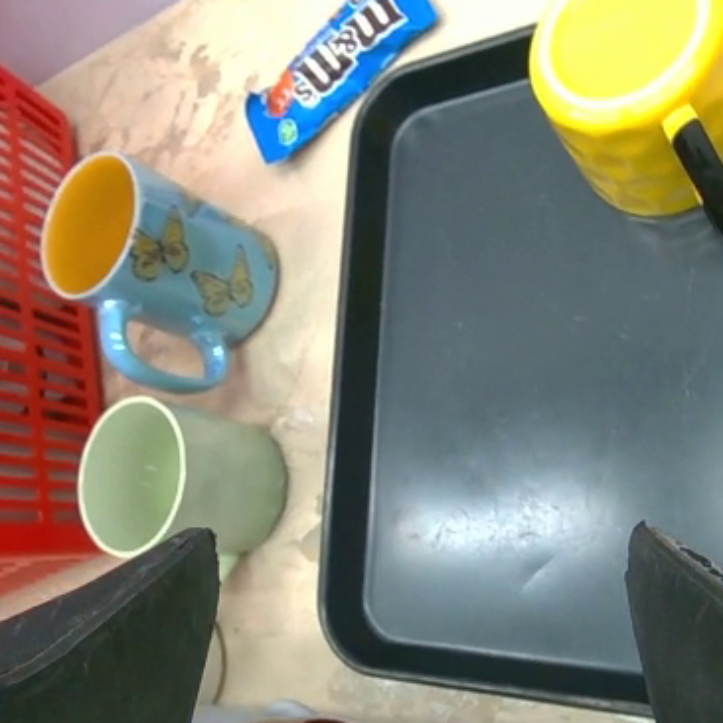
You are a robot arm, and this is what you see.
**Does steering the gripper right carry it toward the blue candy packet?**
No.

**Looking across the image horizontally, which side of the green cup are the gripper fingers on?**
right

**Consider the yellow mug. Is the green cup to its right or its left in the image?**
left

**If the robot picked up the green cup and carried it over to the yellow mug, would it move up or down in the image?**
up

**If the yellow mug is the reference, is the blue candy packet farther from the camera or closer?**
farther

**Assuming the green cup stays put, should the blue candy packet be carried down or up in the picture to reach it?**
down

